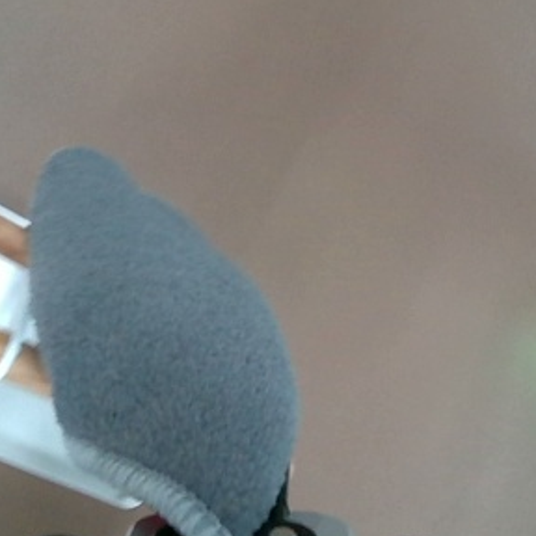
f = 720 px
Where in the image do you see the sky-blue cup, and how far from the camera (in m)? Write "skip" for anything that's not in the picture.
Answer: skip
